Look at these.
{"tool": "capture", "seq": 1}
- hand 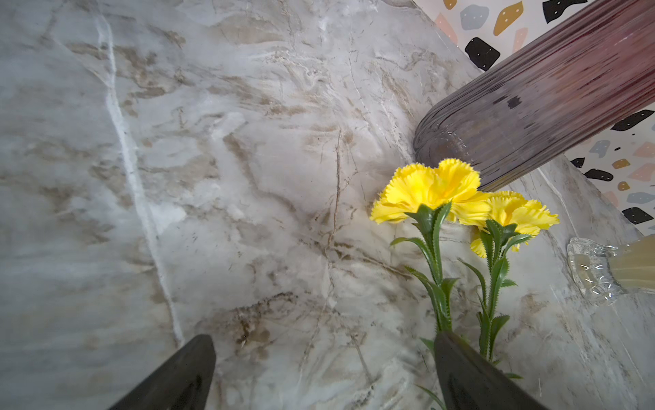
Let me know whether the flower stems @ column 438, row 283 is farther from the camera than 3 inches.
yes

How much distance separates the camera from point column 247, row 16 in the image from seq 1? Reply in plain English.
Point column 247, row 16 in the image from seq 1 lies at roughly 7.9 inches from the camera.

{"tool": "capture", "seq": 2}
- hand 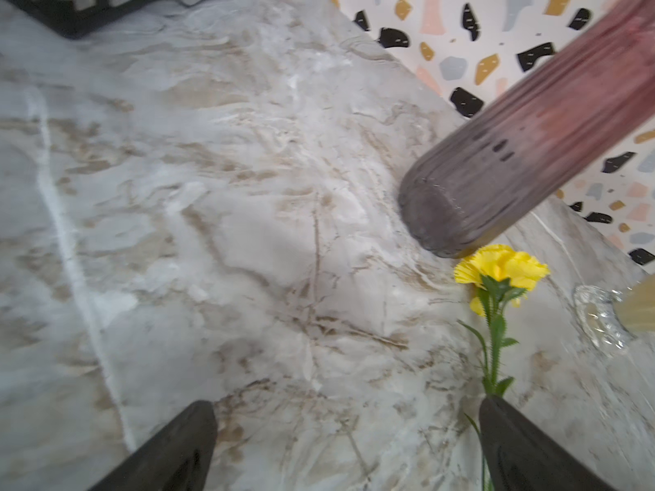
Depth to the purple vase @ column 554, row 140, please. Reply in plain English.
The purple vase @ column 554, row 140 appears at a camera distance of 6.9 inches.

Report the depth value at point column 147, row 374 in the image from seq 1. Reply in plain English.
In camera coordinates, point column 147, row 374 in the image from seq 1 has a depth of 4.4 inches.

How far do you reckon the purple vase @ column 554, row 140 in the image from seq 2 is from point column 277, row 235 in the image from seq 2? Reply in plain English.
The distance separating the purple vase @ column 554, row 140 in the image from seq 2 and point column 277, row 235 in the image from seq 2 is roughly 7.8 inches.

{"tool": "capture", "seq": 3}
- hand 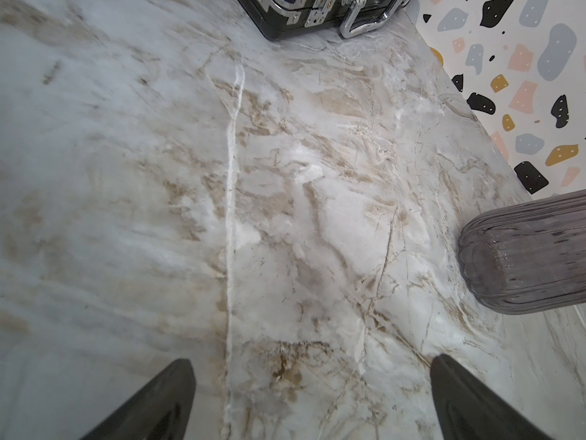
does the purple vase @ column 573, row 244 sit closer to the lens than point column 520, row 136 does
yes

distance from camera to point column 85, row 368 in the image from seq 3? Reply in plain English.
Judging by eye, point column 85, row 368 in the image from seq 3 is 4.5 inches from the camera.

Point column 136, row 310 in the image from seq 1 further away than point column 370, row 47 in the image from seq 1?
no

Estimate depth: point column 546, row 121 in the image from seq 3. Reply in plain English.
The distance between the camera and point column 546, row 121 in the image from seq 3 comes out to 13.6 inches.

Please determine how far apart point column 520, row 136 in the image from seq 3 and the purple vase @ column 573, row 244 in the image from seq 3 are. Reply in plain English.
Between point column 520, row 136 in the image from seq 3 and the purple vase @ column 573, row 244 in the image from seq 3, the distance is 11.0 inches.

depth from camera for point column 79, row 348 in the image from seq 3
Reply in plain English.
The z-distance from the camera to point column 79, row 348 in the image from seq 3 is 4.5 inches.

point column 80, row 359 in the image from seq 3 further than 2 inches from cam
yes

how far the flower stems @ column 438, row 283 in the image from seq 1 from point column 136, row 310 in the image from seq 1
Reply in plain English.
The Euclidean distance from the flower stems @ column 438, row 283 in the image from seq 1 to point column 136, row 310 in the image from seq 1 measures 7.8 inches.

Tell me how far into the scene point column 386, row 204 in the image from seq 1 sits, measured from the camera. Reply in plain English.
The picture puts point column 386, row 204 in the image from seq 1 at a depth of 6.9 inches.

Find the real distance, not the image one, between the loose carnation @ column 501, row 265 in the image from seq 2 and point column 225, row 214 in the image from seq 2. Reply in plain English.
The loose carnation @ column 501, row 265 in the image from seq 2 and point column 225, row 214 in the image from seq 2 are 8.6 inches apart.

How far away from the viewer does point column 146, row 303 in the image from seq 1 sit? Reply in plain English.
In camera coordinates, point column 146, row 303 in the image from seq 1 has a depth of 4.7 inches.

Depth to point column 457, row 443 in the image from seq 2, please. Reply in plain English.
Point column 457, row 443 in the image from seq 2 appears at a camera distance of 7.5 inches.

